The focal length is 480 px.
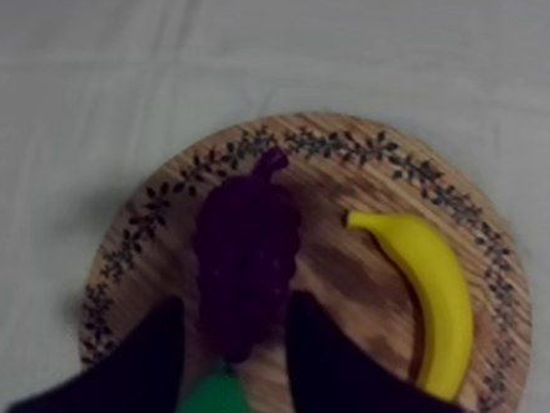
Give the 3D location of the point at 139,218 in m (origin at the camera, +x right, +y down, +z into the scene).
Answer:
(-0.091, 0.008, 0.317)

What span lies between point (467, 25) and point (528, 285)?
0.199 meters

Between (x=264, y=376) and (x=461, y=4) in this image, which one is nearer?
(x=264, y=376)

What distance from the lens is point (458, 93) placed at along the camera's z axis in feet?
1.064

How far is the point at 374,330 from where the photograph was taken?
0.294 m

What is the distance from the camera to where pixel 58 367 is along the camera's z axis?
30.6 cm

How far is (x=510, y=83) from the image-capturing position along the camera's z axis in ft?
1.066

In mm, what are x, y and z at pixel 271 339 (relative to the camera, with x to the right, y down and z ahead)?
(-2, 81, 288)

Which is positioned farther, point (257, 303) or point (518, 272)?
point (518, 272)

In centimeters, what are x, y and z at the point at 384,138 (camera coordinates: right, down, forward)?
(7.4, -4.6, 31.8)

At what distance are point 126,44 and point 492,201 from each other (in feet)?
0.975

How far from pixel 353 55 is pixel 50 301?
0.282 m

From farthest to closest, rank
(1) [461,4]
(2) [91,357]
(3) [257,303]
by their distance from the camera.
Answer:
1. (1) [461,4]
2. (2) [91,357]
3. (3) [257,303]

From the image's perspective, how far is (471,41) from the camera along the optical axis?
331 millimetres

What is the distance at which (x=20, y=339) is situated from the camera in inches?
12.22

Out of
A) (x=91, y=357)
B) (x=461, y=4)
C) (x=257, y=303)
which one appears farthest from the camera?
(x=461, y=4)

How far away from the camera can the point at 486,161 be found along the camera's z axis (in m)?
0.317

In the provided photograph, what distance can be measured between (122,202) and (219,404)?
15.4 cm

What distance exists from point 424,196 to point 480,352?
0.365 feet

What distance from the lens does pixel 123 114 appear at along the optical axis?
0.341 meters

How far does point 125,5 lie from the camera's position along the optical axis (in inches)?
14.00

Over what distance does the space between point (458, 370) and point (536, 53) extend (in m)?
0.248
